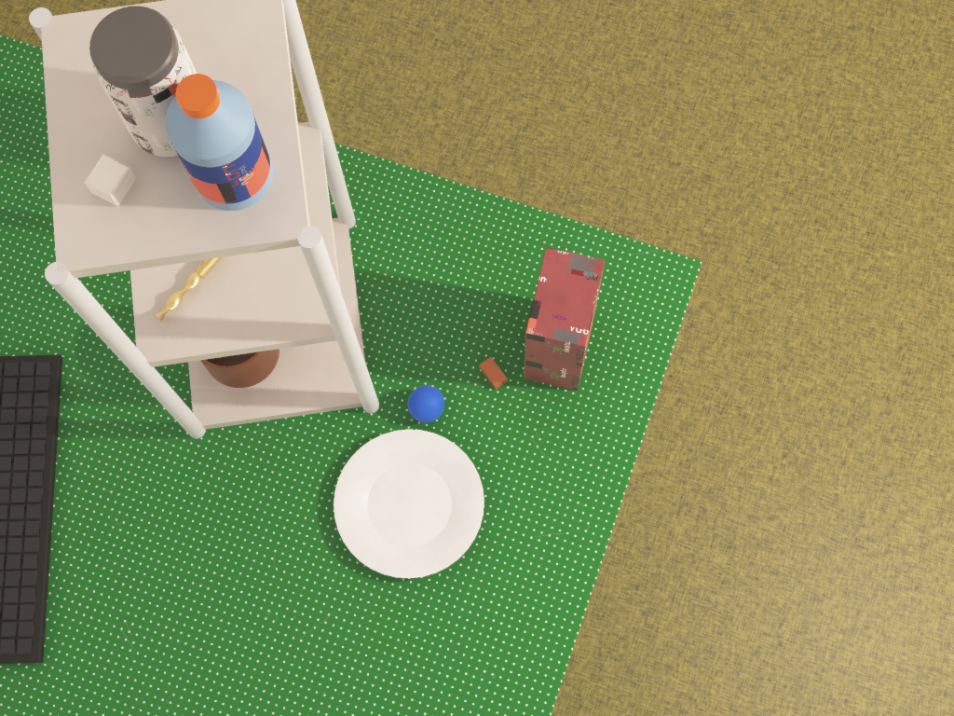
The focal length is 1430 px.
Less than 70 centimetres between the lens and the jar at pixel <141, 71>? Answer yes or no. no
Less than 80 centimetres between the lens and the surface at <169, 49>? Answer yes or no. no
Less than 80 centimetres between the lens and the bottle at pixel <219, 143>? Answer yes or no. no
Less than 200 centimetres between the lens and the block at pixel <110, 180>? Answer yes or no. yes
